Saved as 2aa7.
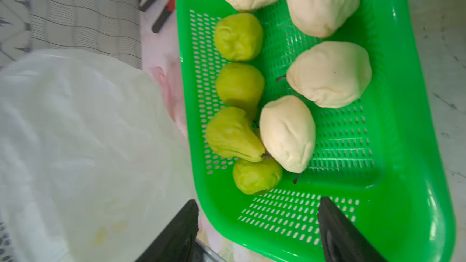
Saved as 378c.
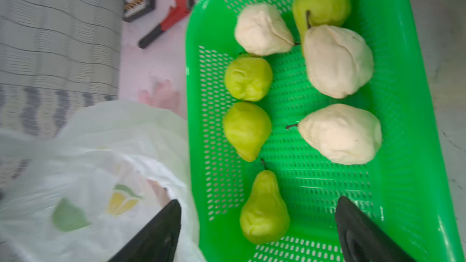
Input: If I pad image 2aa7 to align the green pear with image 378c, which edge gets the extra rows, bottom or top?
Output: Top.
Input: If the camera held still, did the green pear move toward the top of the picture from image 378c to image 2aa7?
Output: Yes.
